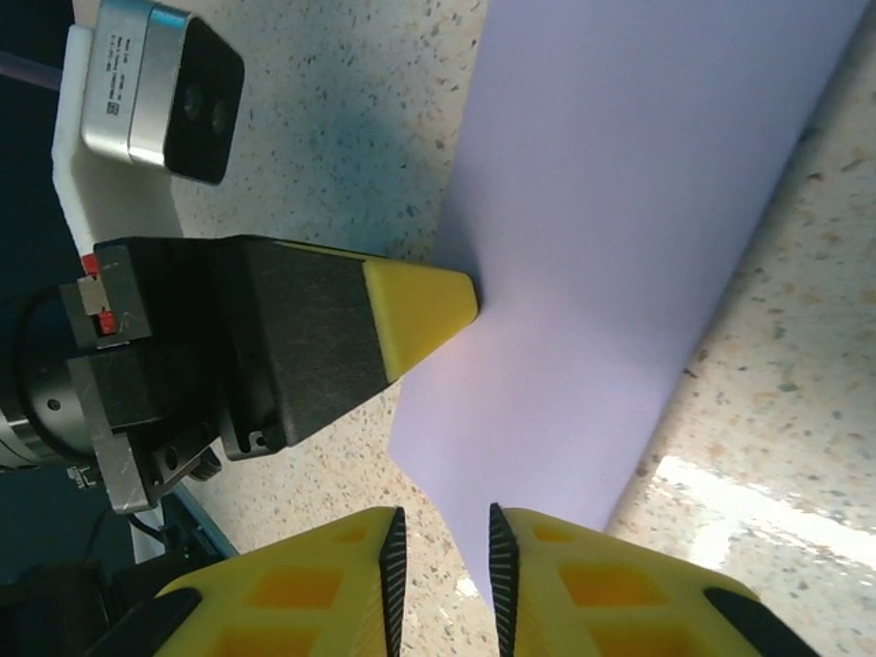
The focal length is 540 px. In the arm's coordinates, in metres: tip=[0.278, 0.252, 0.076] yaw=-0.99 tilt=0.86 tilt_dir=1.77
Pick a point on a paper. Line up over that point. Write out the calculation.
Paper: at (631, 129)
Where the gripper would land: (641, 434)
Offset right in the image ≈ -0.006 m
Offset up in the image ≈ 0.075 m
Image right, in the arm's axes = (cos(yaw), sin(yaw)) = (cos(-0.99), sin(-0.99)) = (0.549, -0.836)
Image up, in the arm's axes = (-sin(yaw), cos(yaw)) = (0.836, 0.549)
Move = offset right × image right + offset up × image up = -0.006 × (0.549, -0.836) + 0.075 × (0.836, 0.549) = (0.059, 0.046) m
Goal = tip + move = (0.278, 0.252) + (0.059, 0.046) = (0.337, 0.298) m
Distance to move = √(0.059² + 0.046²) = 0.075 m
Lined up before the move (within 0.02 m)? 0.075 ≥ 0.02, so no
